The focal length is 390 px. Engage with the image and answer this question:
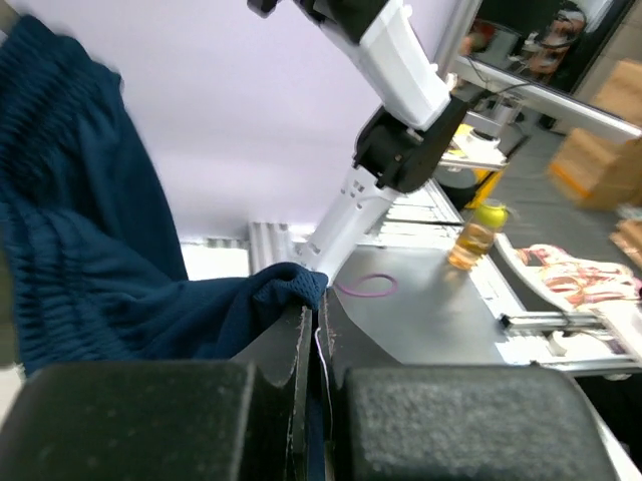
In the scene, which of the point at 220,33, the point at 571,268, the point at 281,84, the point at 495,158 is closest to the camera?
the point at 220,33

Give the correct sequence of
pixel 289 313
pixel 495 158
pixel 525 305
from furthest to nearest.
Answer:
pixel 495 158 > pixel 525 305 > pixel 289 313

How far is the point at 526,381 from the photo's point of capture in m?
0.033

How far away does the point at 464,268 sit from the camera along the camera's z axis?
928mm

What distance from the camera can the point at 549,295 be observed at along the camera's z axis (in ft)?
3.025

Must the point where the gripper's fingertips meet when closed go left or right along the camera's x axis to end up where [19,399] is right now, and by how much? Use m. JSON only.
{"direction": "left", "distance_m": 0.024}

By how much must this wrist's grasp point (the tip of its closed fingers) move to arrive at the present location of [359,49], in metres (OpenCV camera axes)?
(0.033, -0.183, 0.178)

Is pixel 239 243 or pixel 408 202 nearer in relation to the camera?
pixel 239 243

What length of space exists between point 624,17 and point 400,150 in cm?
363.7

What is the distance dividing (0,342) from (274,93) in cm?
56.5

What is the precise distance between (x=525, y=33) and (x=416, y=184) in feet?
1.557

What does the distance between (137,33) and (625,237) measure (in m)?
3.186

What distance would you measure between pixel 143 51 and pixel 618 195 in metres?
3.552

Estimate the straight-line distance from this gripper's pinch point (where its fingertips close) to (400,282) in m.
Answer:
0.725

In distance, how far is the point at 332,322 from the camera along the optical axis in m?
0.101

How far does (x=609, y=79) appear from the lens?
106.12 inches

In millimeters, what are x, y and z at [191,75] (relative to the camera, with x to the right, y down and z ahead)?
(-218, -279, 644)

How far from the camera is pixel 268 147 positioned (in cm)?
76.5

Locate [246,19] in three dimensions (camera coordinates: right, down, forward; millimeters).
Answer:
(-119, -350, 603)

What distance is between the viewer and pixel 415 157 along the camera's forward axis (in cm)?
46.1

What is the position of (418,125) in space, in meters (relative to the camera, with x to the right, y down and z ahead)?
(0.110, -0.135, 0.445)

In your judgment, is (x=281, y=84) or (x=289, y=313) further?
(x=281, y=84)

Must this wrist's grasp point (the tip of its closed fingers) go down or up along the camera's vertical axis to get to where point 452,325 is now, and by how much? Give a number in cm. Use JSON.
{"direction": "down", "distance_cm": 14.5}

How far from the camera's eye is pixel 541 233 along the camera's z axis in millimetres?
2613

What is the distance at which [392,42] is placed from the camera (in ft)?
1.121

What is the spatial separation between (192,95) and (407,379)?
72.4 centimetres

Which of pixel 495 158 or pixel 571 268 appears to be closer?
pixel 571 268
